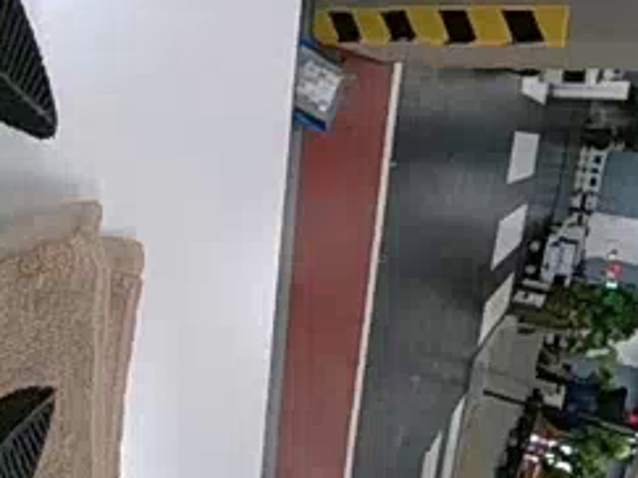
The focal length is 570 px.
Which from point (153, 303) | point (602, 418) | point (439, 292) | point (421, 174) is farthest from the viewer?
point (602, 418)

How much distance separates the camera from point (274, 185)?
1.225 ft

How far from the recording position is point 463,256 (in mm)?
4980

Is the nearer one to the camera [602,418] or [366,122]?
[366,122]

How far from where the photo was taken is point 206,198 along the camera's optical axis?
0.31 m

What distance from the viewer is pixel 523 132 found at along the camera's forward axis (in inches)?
260.76

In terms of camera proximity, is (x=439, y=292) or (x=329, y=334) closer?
(x=329, y=334)

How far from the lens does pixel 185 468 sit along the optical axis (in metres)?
0.34

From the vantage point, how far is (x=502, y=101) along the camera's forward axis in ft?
17.48

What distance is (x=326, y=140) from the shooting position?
231.6 cm

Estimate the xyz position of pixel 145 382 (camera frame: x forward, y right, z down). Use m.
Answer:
(0.293, -0.092, 0.076)

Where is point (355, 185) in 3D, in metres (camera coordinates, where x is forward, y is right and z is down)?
(2.678, 0.163, -0.248)

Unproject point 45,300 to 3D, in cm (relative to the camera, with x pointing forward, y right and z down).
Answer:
(22.3, -11.2, 2.5)

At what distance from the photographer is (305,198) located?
225.9 cm

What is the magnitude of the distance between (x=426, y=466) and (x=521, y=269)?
175.26 inches

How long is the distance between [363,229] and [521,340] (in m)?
6.69

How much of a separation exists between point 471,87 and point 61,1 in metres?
4.28

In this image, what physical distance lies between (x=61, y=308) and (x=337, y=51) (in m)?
2.22

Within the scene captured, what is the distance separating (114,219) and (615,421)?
6620 millimetres

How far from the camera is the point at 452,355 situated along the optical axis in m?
5.36

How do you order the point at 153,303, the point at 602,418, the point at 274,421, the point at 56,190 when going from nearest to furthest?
1. the point at 56,190
2. the point at 153,303
3. the point at 274,421
4. the point at 602,418

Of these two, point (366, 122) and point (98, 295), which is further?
point (366, 122)

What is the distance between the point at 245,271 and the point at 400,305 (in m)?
3.36
